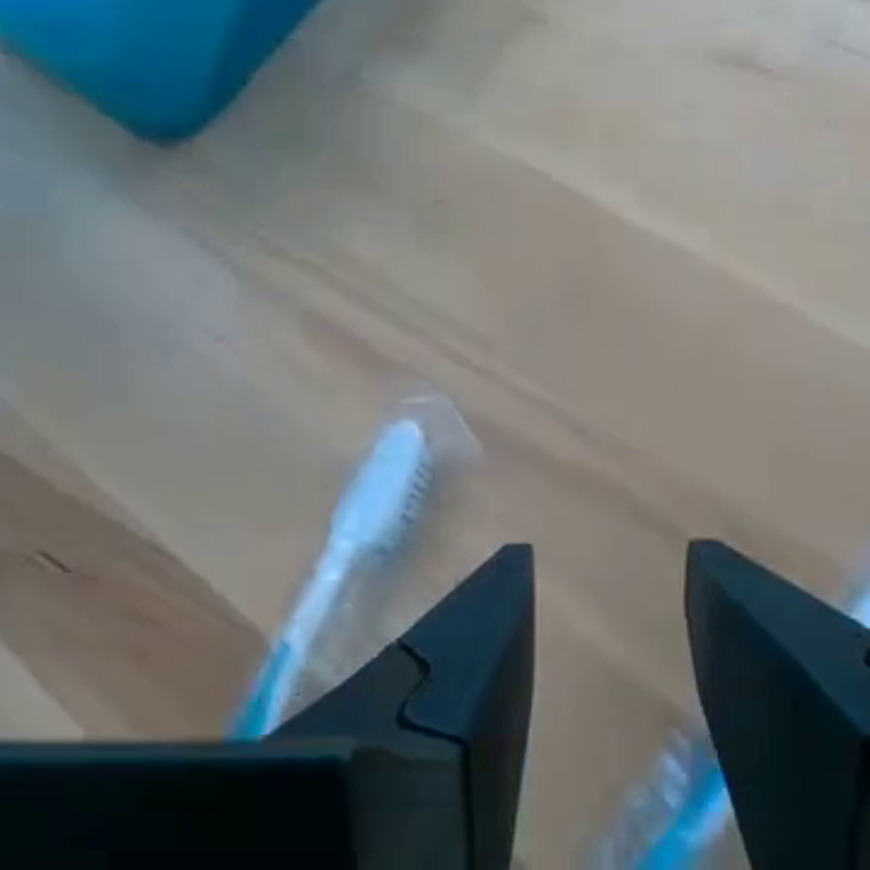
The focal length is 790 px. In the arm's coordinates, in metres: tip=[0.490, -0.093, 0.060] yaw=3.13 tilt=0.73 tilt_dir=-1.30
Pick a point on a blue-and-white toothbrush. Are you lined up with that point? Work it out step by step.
Blue-and-white toothbrush: at (368, 528)
Where the gripper would land if lowered vertically: (670, 615)
Gap right in the picture ≈ -0.062 m
Gap up in the picture ≈ 0.018 m
Picture right, in the arm's axes = (cos(yaw), sin(yaw)) = (cos(3.13), sin(3.13)) = (-1.000, 0.012)
Picture up, in the arm's axes = (-sin(yaw), cos(yaw)) = (-0.012, -1.000)
Move = gap right × picture right + gap up × picture up = -0.062 × (-1.000, 0.012) + 0.018 × (-0.012, -1.000) = (0.062, -0.019) m
Goal = tip + move = (0.490, -0.093) + (0.062, -0.019) = (0.552, -0.112) m
Distance to move = √(0.062² + (-0.019)²) = 0.065 m
Lined up (within 0.02 m)? 0.065 ≥ 0.02, so no
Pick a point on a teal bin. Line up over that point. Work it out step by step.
Teal bin: at (158, 59)
Where the gripper would land if lowered vertically: (670, 615)
Gap right in the picture ≈ -0.125 m
Gap up in the picture ≈ 0.146 m
Picture right, in the arm's axes = (cos(yaw), sin(yaw)) = (cos(3.13), sin(3.13)) = (-1.000, 0.012)
Picture up, in the arm's axes = (-sin(yaw), cos(yaw)) = (-0.012, -1.000)
Move = gap right × picture right + gap up × picture up = -0.125 × (-1.000, 0.012) + 0.146 × (-0.012, -1.000) = (0.123, -0.147) m
Goal = tip + move = (0.490, -0.093) + (0.123, -0.147) = (0.613, -0.240) m
Distance to move = √(0.123² + (-0.147)²) = 0.192 m
Lined up to begin with (within 0.02 m)? 0.192 ≥ 0.02, so no
